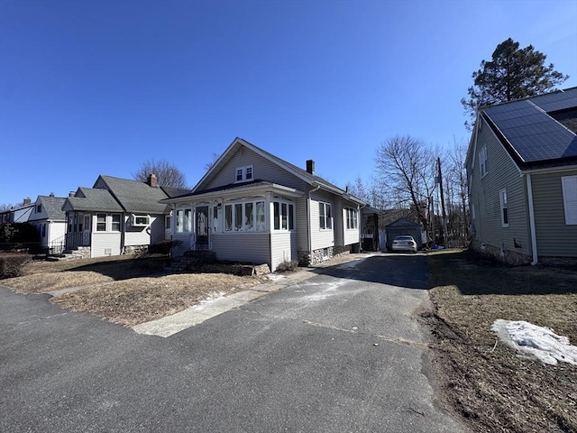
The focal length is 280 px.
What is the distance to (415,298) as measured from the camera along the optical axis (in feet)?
23.6

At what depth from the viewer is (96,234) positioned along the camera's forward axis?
20.4 m

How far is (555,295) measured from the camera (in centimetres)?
625

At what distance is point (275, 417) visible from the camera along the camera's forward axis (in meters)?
2.69

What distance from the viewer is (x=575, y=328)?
4363 millimetres

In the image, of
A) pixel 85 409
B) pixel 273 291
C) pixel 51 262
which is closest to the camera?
pixel 85 409

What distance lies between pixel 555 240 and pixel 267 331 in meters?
10.7

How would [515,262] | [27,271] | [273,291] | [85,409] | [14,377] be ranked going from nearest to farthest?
1. [85,409]
2. [14,377]
3. [273,291]
4. [515,262]
5. [27,271]

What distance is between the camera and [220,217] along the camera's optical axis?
1332 cm

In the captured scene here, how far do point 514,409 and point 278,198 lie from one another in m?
10.4

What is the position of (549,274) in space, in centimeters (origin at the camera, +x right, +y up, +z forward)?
(784, -175, 827)

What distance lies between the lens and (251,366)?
372 cm

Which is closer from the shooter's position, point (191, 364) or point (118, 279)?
point (191, 364)

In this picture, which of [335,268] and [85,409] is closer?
[85,409]

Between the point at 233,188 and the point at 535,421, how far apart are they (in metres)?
11.6

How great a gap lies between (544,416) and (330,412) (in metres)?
1.95

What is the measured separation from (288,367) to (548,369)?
10.4ft

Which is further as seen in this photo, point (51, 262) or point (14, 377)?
point (51, 262)

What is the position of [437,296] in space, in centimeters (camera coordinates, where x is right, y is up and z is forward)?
(382, -204, 704)

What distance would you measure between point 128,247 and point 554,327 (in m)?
24.8

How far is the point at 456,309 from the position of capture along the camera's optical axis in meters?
5.76

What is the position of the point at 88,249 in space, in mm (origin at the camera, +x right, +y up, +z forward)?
(-14471, -2385, 19938)

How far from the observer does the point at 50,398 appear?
10.2 feet
